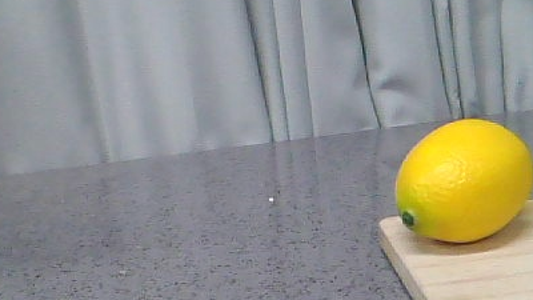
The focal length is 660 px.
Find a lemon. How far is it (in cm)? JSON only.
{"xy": [464, 183], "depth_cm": 35.1}
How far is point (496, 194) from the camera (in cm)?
35.5
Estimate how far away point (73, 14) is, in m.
0.70
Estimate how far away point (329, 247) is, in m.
0.44
